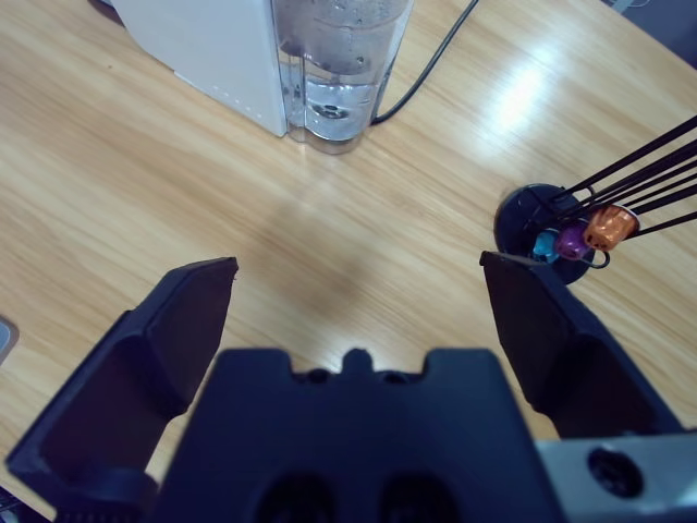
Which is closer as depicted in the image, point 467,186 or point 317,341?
point 317,341

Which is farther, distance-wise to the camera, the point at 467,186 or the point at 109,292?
the point at 467,186

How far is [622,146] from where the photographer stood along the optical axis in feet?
1.235

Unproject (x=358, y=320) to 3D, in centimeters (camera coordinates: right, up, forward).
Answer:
(0.2, -4.2, 30.2)

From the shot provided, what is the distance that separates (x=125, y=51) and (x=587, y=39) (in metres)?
0.534

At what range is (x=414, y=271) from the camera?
317mm

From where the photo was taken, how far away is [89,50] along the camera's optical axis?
0.310 m

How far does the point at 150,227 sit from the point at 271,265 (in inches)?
4.43

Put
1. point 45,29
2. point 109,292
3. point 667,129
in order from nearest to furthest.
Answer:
point 109,292 → point 45,29 → point 667,129

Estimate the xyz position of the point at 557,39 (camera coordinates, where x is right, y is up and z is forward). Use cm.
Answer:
(24.6, 29.1, 39.0)

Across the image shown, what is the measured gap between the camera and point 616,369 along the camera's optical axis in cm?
6.4

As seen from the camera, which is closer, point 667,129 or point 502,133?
point 502,133

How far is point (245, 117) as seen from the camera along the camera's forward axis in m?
0.320

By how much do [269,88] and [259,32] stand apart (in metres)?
0.051

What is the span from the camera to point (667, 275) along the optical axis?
354 millimetres

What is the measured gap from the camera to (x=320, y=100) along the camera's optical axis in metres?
0.252

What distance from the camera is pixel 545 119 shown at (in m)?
0.368

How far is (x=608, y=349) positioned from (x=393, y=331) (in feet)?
0.792

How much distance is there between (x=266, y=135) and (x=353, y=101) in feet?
0.361

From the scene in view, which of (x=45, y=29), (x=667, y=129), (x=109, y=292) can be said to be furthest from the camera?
(x=667, y=129)

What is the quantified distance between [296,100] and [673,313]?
0.446m

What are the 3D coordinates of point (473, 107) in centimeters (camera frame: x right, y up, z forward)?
(12.9, 18.7, 35.7)

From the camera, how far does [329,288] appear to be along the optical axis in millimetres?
303
